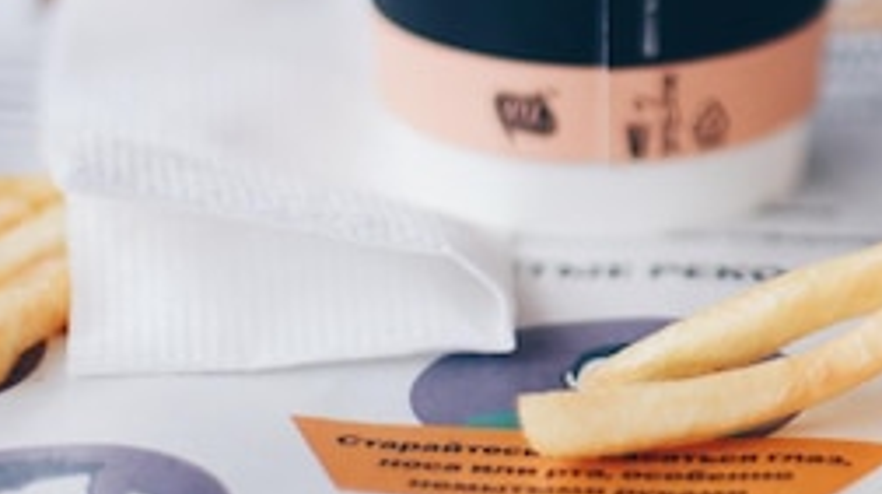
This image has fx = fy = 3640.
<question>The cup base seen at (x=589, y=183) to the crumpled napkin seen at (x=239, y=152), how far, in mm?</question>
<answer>46 millimetres</answer>
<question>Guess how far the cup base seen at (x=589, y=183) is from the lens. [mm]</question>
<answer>458 millimetres</answer>
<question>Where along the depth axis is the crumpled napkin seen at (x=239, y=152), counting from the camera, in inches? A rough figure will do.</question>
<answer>18 inches</answer>
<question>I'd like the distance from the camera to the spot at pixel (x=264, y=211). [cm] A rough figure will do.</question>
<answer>44 centimetres</answer>
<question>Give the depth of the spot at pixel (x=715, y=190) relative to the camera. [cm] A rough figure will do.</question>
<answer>46 centimetres</answer>
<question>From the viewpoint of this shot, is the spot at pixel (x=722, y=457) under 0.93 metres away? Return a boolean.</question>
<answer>true</answer>
